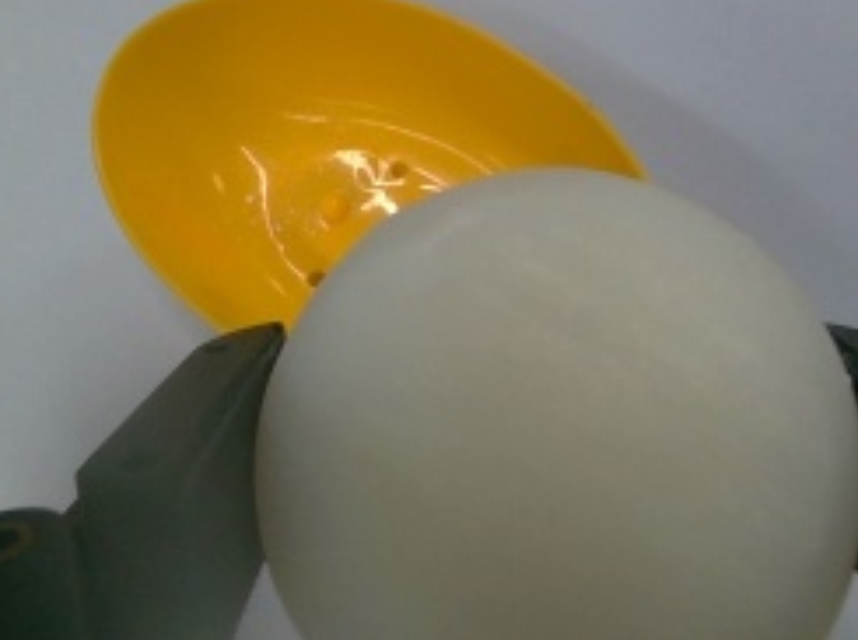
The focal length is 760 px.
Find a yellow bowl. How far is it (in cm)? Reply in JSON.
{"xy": [306, 103], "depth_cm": 17.6}
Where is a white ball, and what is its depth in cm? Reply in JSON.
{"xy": [565, 473], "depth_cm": 7.2}
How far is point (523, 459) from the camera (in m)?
0.073
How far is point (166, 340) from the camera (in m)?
0.204
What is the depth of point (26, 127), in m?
0.229
